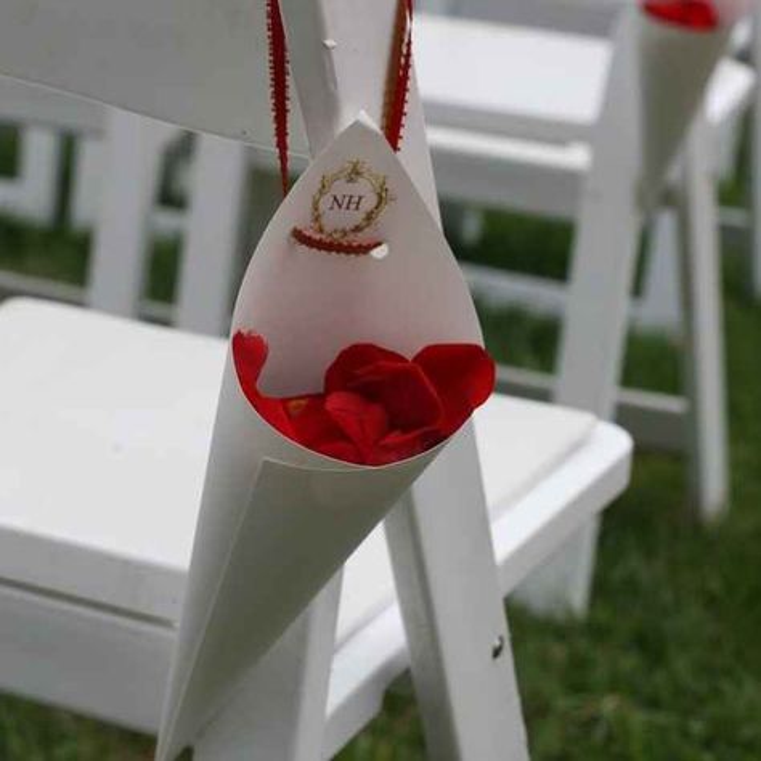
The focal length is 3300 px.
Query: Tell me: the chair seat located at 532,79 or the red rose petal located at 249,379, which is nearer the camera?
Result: The red rose petal, by the look of it.
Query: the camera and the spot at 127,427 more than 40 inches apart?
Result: Yes.
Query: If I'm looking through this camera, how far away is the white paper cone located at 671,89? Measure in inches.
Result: 109 inches from the camera.
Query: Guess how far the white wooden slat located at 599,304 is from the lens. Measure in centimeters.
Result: The camera is 299 centimeters from the white wooden slat located at 599,304.
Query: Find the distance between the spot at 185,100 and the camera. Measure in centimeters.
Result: Its depth is about 158 centimeters.
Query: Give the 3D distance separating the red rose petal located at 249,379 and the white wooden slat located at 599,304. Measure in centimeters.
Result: About 152 centimeters.
